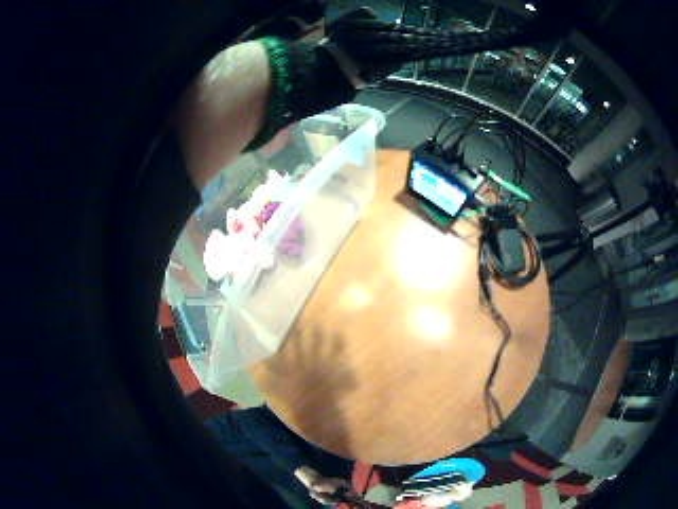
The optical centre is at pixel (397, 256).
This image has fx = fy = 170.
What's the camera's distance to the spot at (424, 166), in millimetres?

The camera is 261 mm from the spot at (424, 166).

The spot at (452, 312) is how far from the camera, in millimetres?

Its depth is about 295 mm.

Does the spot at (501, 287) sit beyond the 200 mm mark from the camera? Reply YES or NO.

YES

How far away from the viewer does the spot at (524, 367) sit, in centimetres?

It's 25.6 cm away.

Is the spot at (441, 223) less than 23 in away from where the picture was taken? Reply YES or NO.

YES

